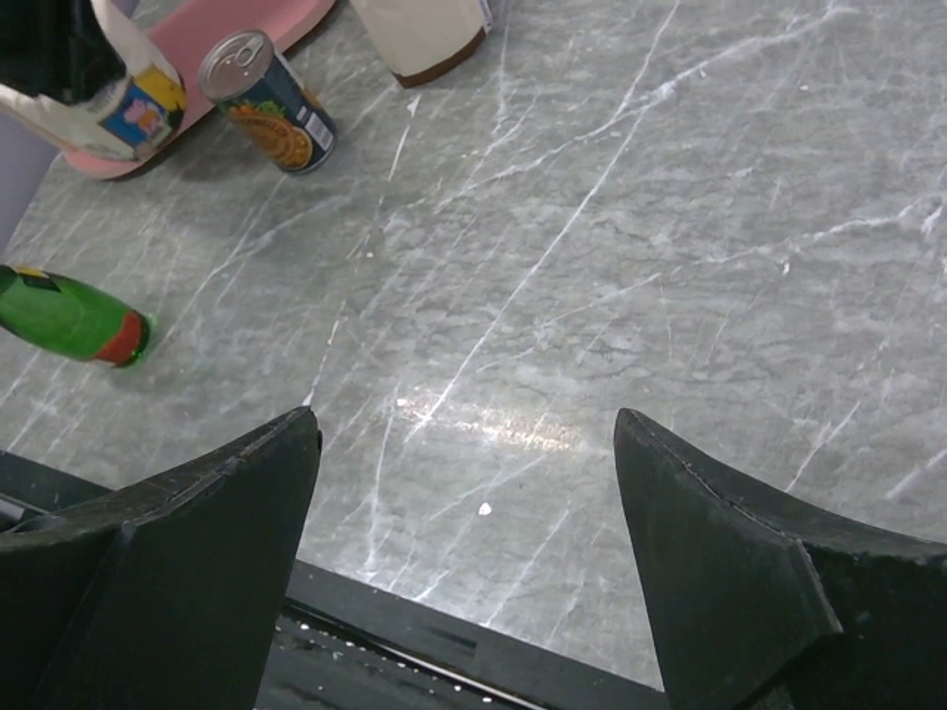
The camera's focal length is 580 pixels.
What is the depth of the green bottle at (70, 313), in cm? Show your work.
True size ~ 6.3 cm
Edges: (58, 352), (80, 283)
Size in pixels = sqrt((80 - 58)**2 + (352 - 283)**2) = 72 px
Depth = focal length * true size / size in pixels = 580 * 6.3 / 72 = 50.8 cm
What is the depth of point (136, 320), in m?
0.55
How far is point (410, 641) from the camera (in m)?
0.39
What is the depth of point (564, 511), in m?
0.39
